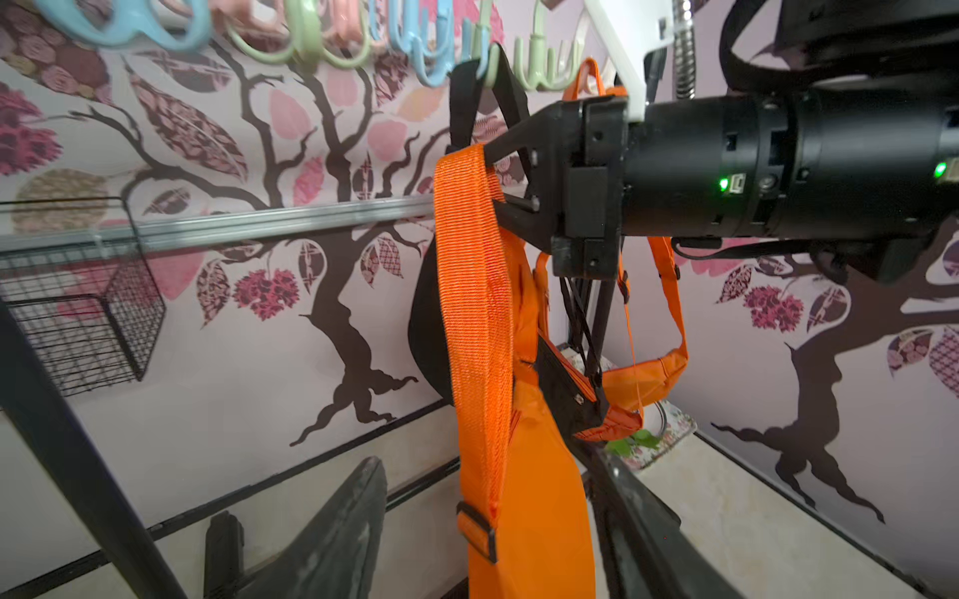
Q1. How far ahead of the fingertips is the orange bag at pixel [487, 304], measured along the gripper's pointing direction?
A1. Close to 88 millimetres.

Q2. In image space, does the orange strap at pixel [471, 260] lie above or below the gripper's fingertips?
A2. In the image, the orange strap at pixel [471, 260] is above the gripper's fingertips.

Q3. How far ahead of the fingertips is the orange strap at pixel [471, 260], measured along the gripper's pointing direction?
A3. Close to 101 millimetres.

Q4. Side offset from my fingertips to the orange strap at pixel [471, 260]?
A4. It's 6 millimetres left.

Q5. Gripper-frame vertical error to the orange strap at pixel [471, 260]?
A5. Jog 20 millimetres up.

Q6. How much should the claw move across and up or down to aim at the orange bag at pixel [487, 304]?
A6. Move the gripper 3 millimetres right and 3 millimetres up.

